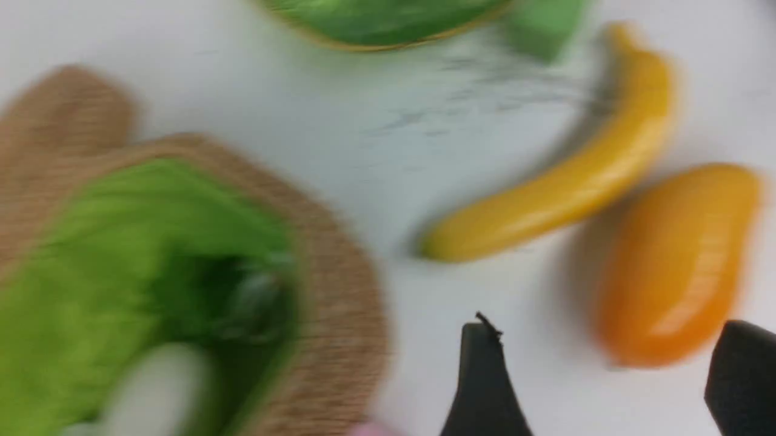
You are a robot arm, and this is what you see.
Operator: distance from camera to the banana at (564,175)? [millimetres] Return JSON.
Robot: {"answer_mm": 305}
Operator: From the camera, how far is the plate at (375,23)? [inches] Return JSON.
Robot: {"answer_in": 14.1}
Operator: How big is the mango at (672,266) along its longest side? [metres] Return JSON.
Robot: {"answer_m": 0.108}
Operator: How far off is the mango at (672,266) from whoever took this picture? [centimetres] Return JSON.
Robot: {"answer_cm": 26.0}
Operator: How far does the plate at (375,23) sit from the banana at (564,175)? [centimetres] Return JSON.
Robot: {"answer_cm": 15.7}
